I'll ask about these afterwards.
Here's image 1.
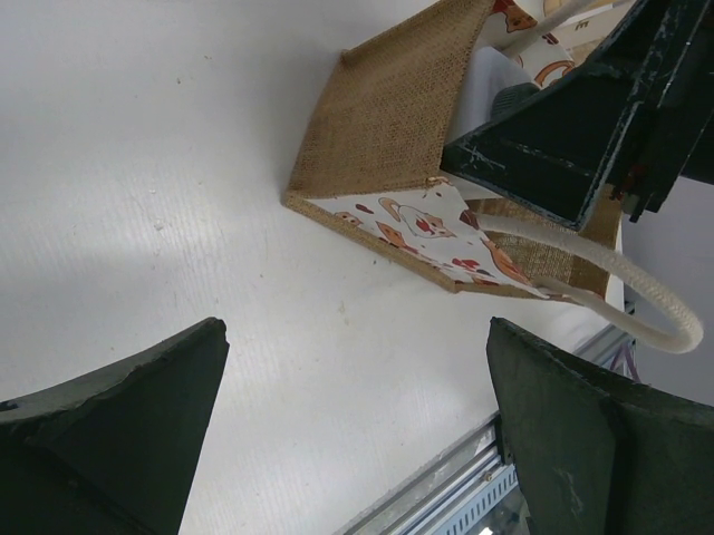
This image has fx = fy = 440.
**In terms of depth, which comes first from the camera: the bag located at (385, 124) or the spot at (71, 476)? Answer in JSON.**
{"estimate": "spot at (71, 476)"}

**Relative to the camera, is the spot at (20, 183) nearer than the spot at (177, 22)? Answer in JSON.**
{"estimate": true}

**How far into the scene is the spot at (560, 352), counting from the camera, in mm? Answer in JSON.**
{"estimate_mm": 106}

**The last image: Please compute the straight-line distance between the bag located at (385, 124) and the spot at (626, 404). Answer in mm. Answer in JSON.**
{"estimate_mm": 229}

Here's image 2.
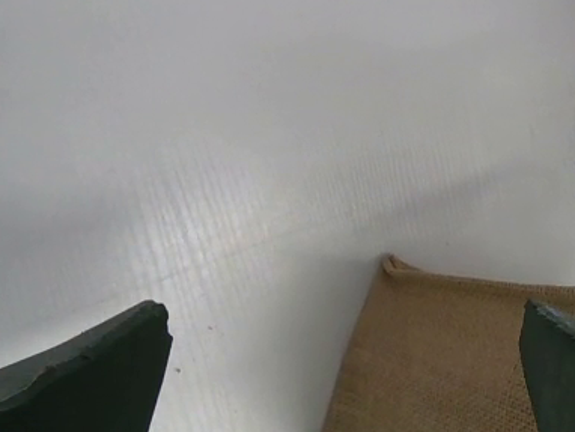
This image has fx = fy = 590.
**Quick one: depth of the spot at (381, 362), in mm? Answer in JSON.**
{"estimate_mm": 327}

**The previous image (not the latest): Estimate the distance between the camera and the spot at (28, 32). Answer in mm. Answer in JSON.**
{"estimate_mm": 238}

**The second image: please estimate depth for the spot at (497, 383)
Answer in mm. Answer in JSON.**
{"estimate_mm": 256}

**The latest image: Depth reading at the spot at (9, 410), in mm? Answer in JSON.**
{"estimate_mm": 86}

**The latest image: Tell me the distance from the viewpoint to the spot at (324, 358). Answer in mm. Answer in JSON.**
{"estimate_mm": 350}

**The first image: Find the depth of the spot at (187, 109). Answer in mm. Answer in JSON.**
{"estimate_mm": 291}

